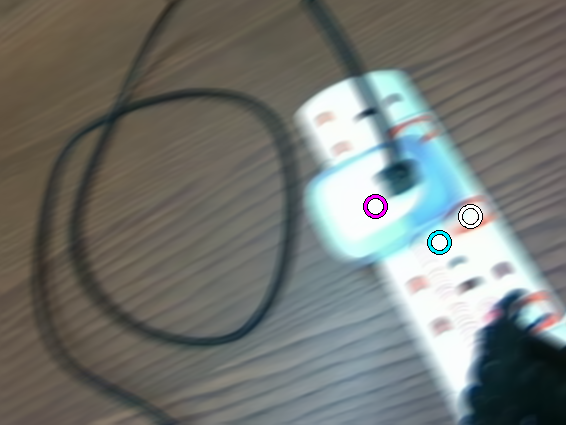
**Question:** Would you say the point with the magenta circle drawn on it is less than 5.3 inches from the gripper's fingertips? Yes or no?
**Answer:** no

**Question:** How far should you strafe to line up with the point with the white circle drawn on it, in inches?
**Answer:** Something like 5.3 inches to the right.

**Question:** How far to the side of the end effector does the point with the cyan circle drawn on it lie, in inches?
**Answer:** Should be 4.7 inches to the right.

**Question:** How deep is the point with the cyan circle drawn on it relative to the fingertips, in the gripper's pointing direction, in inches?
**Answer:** Estimated 6.8 inches.

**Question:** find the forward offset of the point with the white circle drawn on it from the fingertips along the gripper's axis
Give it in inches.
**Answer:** Looks like 7.0 inches.

